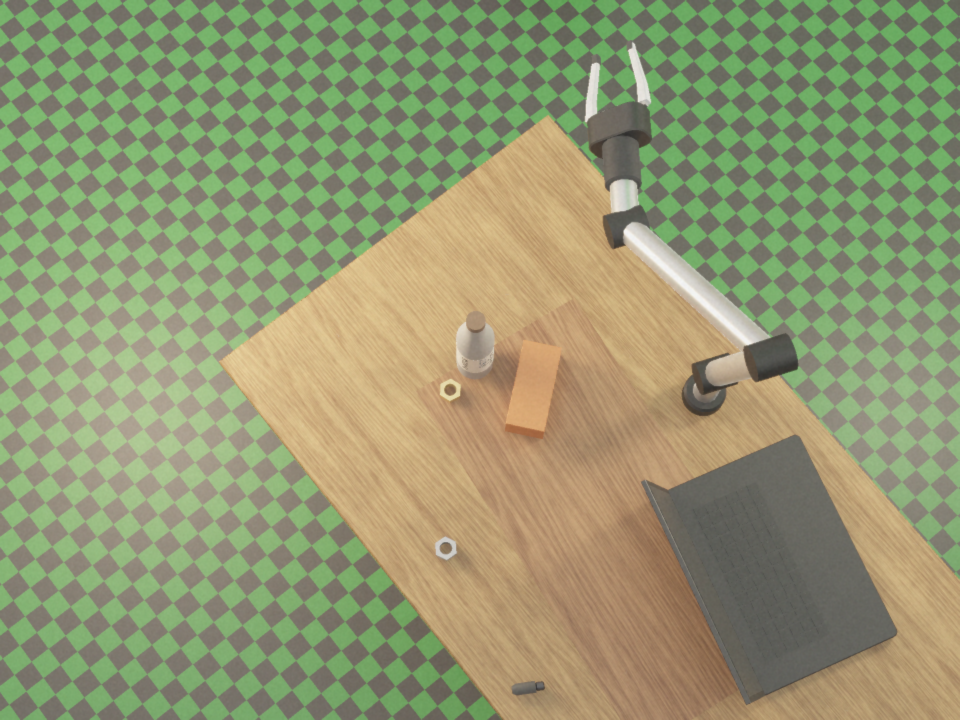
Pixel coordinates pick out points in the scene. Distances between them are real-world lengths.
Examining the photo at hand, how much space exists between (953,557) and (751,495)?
87.7cm

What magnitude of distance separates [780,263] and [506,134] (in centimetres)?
64.8

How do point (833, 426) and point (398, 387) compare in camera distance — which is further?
point (833, 426)

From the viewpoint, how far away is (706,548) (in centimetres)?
261.5

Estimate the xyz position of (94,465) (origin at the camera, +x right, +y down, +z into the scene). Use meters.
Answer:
(-0.784, 0.215, 3.357)

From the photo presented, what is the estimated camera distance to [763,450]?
8.724ft

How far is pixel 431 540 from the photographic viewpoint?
2.63 meters

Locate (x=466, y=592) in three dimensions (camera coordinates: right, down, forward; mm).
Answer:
(-21, 367, 2605)

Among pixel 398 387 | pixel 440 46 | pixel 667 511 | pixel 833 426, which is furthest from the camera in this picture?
pixel 440 46

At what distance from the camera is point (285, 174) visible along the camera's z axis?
139.08 inches

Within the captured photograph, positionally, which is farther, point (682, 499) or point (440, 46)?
point (440, 46)

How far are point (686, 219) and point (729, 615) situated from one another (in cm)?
116.2

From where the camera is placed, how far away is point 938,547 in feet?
10.92

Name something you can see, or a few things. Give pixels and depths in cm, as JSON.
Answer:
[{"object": "box", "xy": [533, 389], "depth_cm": 264.0}]

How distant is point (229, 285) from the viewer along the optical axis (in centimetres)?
346.4

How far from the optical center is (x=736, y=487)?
2.64 metres

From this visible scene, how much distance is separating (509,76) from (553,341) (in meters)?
1.06

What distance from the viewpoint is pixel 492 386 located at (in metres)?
2.70
